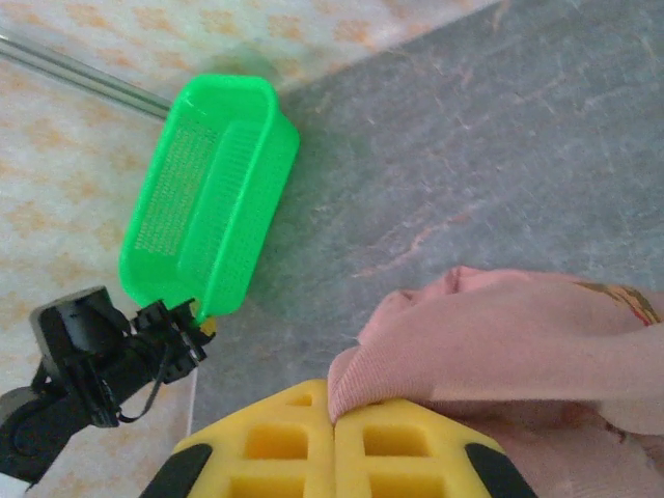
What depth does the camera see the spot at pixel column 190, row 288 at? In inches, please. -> About 27.7in
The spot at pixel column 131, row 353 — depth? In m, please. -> About 0.449m
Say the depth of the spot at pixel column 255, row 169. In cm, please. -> About 55.2cm
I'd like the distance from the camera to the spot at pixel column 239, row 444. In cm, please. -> About 6.4cm
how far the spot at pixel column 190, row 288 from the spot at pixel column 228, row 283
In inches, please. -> About 6.6in
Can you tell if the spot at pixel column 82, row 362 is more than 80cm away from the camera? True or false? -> False
